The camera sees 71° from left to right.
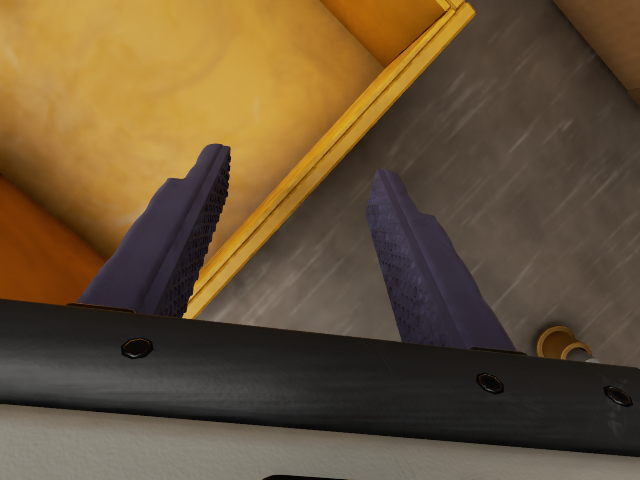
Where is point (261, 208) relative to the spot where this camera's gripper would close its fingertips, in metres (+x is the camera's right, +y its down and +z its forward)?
(-0.031, 0.005, 0.098)

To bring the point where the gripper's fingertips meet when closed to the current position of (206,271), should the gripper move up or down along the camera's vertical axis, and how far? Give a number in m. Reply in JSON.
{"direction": "down", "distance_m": 0.046}

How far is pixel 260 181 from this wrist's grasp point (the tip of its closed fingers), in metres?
0.181

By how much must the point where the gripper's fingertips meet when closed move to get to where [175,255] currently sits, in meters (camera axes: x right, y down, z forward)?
(-0.028, 0.031, -0.092)

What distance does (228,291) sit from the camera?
15.67 inches

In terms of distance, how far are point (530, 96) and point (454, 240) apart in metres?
0.143

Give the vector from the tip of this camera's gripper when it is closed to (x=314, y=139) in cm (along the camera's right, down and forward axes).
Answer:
(0.4, -5.8, 17.3)

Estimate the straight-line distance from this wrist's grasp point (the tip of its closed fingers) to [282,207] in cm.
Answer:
4.2

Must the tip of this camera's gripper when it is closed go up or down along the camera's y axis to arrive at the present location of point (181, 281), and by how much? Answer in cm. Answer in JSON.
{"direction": "down", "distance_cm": 3.8}

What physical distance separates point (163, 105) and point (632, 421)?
367 millimetres

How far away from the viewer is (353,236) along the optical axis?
1.316ft

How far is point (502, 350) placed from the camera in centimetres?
10.0

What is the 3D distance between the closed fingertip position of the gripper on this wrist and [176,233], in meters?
0.093

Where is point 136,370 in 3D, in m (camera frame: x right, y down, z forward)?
(-0.027, 0.019, 0.066)

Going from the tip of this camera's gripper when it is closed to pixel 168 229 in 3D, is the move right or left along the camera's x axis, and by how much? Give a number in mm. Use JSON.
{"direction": "left", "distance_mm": 33}

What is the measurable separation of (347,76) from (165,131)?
0.157 meters

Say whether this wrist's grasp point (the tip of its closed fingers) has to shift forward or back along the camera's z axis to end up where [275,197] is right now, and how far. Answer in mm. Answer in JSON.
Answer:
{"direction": "forward", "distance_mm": 52}

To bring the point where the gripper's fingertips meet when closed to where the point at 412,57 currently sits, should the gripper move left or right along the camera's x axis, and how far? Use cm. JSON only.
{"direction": "right", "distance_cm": 5.8}

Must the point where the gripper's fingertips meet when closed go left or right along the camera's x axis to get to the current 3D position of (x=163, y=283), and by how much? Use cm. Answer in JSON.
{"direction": "left", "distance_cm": 2.7}

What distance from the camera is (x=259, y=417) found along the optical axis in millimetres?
64
